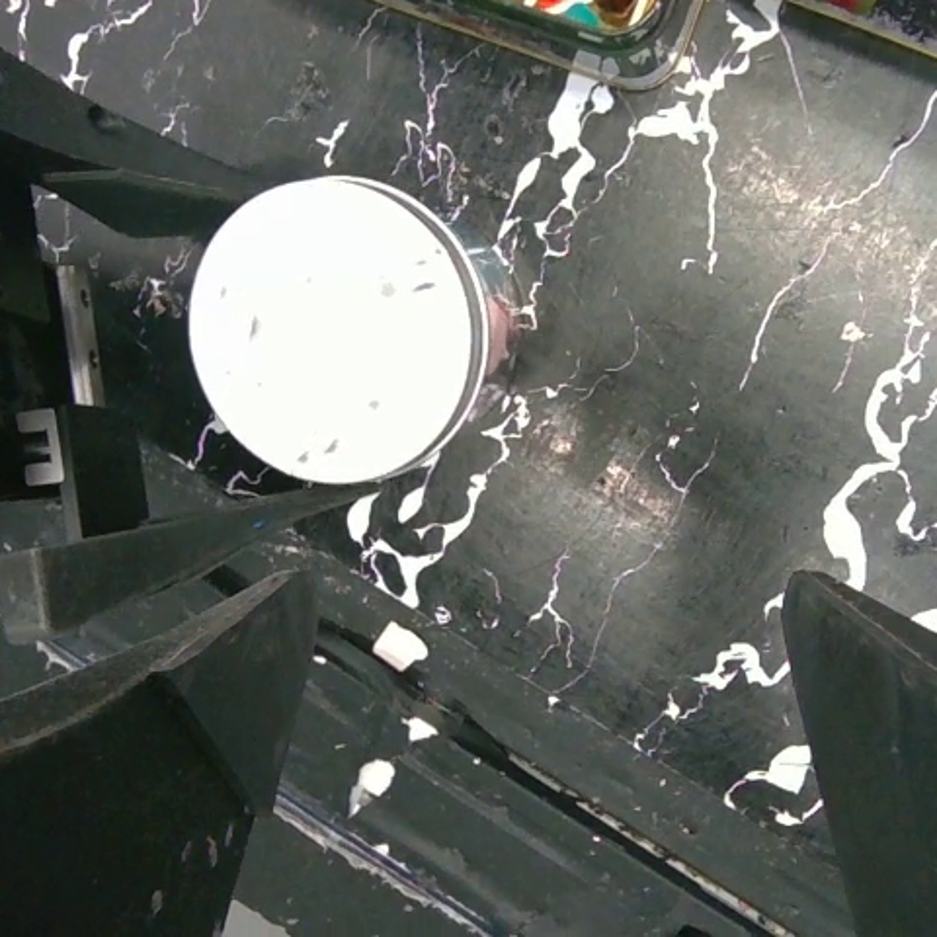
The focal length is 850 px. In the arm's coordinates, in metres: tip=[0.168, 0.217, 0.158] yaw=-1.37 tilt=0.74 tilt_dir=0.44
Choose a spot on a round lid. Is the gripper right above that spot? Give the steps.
Round lid: pixel (336, 352)
Where the gripper would land: (636, 467)
Error right in the picture ≈ -0.074 m
Error up in the picture ≈ 0.041 m
Picture right, in the arm's axes = (cos(yaw), sin(yaw)) = (cos(-1.37), sin(-1.37)) = (0.199, -0.980)
Picture up, in the arm's axes = (-sin(yaw), cos(yaw)) = (0.980, 0.199)
Move = error right × picture right + error up × picture up = -0.074 × (0.199, -0.980) + 0.041 × (0.980, 0.199) = (0.025, 0.081) m
Goal = tip + move = (0.168, 0.217) + (0.025, 0.081) = (0.193, 0.298) m
Length of the move = √(0.025² + 0.081²) = 0.085 m
Lined up (within 0.02 m)? 0.085 ≥ 0.02, so no
